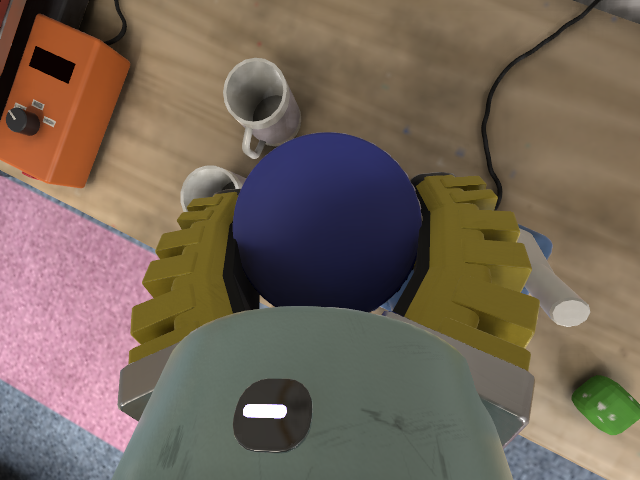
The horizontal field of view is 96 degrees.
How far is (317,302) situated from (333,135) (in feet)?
0.174

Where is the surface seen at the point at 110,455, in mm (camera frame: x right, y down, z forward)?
(-1069, 1100, 1485)

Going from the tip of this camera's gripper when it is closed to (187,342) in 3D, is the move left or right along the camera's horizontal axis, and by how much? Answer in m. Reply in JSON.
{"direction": "left", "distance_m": 0.028}

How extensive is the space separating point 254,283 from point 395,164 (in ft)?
0.192

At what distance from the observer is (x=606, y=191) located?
39.4 cm

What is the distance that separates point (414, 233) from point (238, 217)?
0.185 ft

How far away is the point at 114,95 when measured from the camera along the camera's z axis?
0.458m

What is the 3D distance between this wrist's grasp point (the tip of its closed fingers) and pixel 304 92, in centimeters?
38.9

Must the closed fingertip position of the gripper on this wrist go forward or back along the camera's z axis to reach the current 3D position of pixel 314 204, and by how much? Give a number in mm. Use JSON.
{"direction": "back", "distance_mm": 26}

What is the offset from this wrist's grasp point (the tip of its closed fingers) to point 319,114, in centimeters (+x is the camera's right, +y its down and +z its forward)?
(-0.5, -18.3, 32.0)

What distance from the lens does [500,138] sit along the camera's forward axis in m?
0.408

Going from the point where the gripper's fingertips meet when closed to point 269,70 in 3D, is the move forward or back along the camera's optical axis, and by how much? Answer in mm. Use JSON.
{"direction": "forward", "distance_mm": 248}

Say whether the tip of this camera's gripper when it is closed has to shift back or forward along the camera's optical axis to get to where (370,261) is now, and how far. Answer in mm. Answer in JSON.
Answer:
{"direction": "back", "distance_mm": 28}

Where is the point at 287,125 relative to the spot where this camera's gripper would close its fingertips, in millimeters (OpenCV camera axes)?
(-49, -149, 276)

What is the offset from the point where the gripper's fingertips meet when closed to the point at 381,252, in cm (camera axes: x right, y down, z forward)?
(1.4, 1.0, -2.8)

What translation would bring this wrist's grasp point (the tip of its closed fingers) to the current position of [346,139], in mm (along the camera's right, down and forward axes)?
(4, -26, -27)

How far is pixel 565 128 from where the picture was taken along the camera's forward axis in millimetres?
397

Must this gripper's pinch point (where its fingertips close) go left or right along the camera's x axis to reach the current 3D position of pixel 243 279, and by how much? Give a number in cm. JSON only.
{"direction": "left", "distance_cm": 2.9}

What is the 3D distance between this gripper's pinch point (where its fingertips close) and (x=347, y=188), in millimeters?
29

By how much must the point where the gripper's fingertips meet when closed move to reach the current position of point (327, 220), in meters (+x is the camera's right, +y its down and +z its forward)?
(-0.002, 0.000, -0.026)
